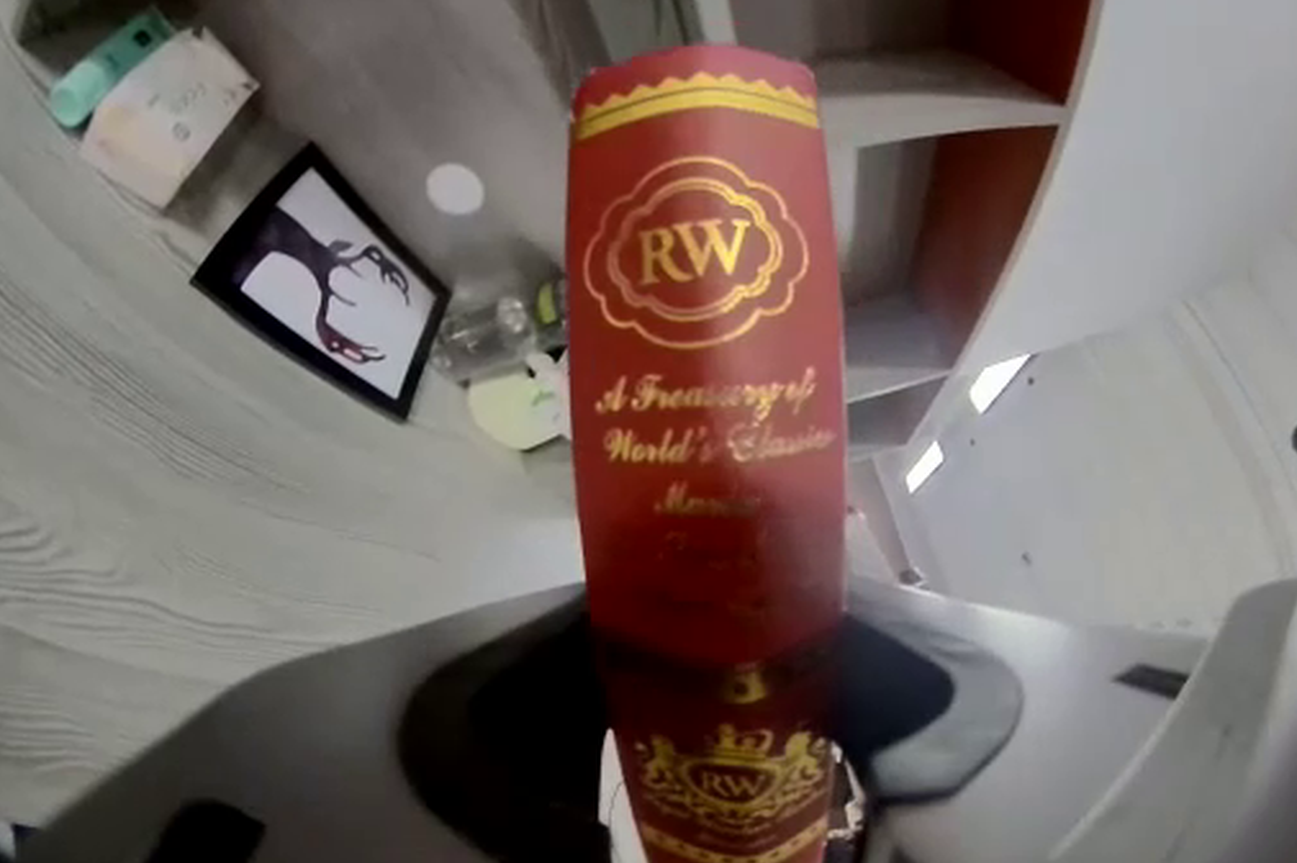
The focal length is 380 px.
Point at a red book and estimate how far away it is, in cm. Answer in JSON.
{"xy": [705, 255], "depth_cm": 6.5}
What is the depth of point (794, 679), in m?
0.069
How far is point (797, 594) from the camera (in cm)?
7.0
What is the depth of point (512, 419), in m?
0.437
